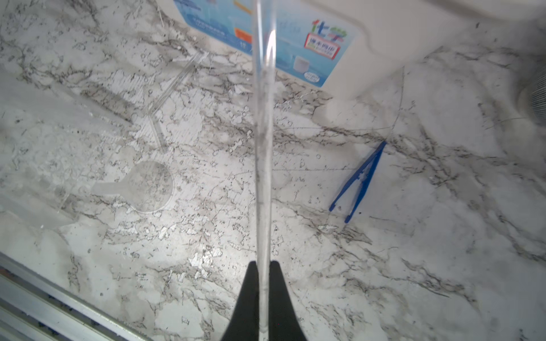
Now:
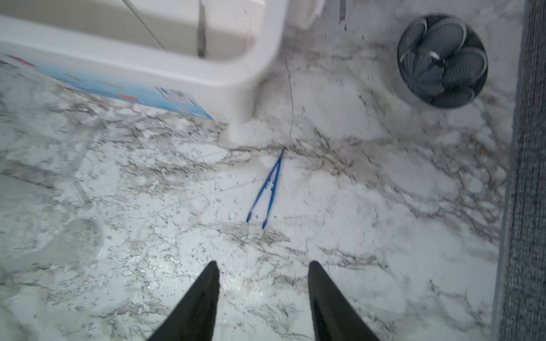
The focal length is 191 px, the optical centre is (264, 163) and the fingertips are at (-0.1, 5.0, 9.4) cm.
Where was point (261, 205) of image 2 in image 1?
[347, 196]
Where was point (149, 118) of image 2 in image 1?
[244, 72]
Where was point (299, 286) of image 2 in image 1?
[371, 295]
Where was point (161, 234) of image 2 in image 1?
[233, 200]
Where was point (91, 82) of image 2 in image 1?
[226, 6]
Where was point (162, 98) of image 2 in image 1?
[299, 41]
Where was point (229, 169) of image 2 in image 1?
[320, 149]
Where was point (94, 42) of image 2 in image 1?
out of view
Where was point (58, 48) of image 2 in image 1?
out of view
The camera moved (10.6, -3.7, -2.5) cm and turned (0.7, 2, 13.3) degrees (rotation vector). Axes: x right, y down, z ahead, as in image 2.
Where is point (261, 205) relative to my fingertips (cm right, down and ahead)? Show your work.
In image 1: (347, 196)
Lens distortion: small
Corrected for the turn = (347, 196) rotated by (-0.7, -2, -13.3) degrees = (345, 179)
Parallax in x = 345 − 261 = 84 px
Pixels from centre = 345 − 264 = 81 px
Depth = (focal length × move right − pixels from centre × move ahead) ÷ parallax = (191 × 10.6 − 81 × (-2.5)) ÷ 84 = (2024.6 − (-202.5)) ÷ 84 = 2227.1 ÷ 84 = 26.5 cm
Right of the camera ≈ -0.5 cm
Down from the camera ≈ 5.4 cm
From the fingertips = (right, down, depth) − fingertips = (-0.5, 5.4, 26.5) − (-0.1, 5.0, 9.4) = (-0.4, 0.4, 17.1) cm
Would the fingertips close on that exact spot? no
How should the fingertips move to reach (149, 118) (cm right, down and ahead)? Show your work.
In image 1: (244, 72)
Lens distortion: small
Corrected for the turn = (244, 72) rotated by (-0.7, -2, -13.3) degrees = (217, 82)
Parallax in x = 217 − 149 = 68 px
Pixels from centre = 217 − 264 = -47 px
Depth = (focal length × move right − pixels from centre × move ahead) ÷ parallax = (191 × 10.6 − (-47) × (-2.5)) ÷ 68 = (2024.6 − 117.5) ÷ 68 = 1907.1 ÷ 68 = 28.0 cm
Right of the camera ≈ -16.9 cm
Down from the camera ≈ -6.2 cm
From the fingertips = (right, down, depth) − fingertips = (-16.9, -6.2, 28.0) − (-0.1, 5.0, 9.4) = (-16.8, -11.2, 18.6) cm
Would the fingertips close on that exact spot? no
